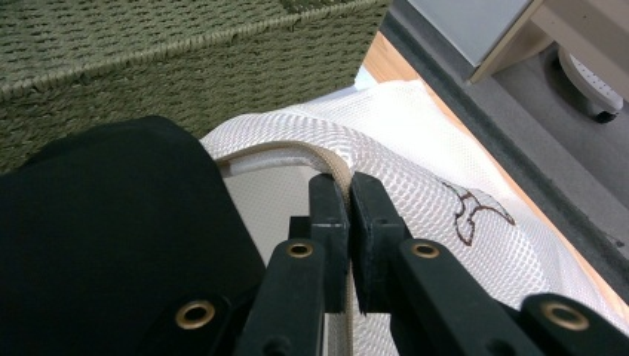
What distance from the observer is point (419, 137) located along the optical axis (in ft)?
1.232

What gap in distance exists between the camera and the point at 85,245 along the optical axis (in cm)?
8.6

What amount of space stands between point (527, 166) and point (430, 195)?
131.7cm

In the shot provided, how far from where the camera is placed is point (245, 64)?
27.2cm

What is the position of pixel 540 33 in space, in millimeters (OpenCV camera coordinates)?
(973, -619, 1371)

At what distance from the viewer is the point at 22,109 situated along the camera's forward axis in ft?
0.642

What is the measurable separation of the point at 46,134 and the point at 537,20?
145.1cm

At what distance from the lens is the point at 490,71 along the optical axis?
1.421m

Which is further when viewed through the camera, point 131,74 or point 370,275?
point 131,74

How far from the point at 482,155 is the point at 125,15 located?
17.80 inches

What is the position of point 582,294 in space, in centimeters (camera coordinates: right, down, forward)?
(24.5, 10.7, 29.2)

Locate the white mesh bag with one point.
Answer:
[416, 193]

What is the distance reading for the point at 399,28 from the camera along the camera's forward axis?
1.510 meters

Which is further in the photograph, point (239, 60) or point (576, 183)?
point (576, 183)

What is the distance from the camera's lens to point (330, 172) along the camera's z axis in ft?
0.390

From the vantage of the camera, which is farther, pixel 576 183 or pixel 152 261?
pixel 576 183

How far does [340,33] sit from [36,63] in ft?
1.004

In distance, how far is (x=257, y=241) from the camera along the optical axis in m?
0.282
